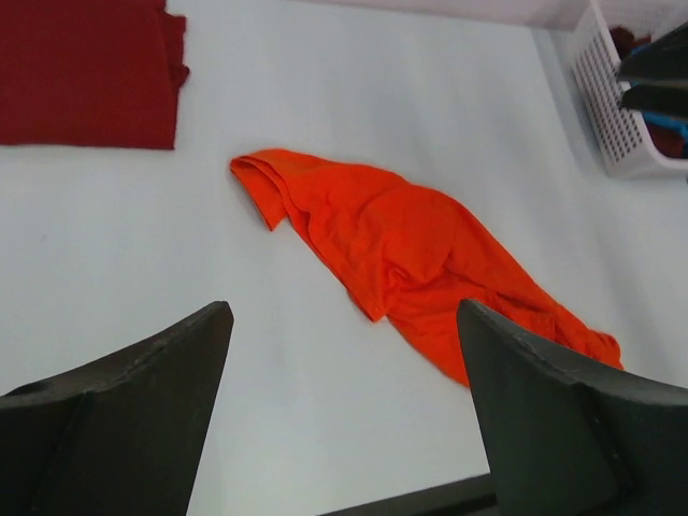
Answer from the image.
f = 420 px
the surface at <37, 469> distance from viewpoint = 2.4 in
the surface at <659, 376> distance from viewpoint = 23.6 in
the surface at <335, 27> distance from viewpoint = 25.2 in
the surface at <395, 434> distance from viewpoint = 18.9 in
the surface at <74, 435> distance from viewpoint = 2.6 in
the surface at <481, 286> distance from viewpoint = 21.8 in
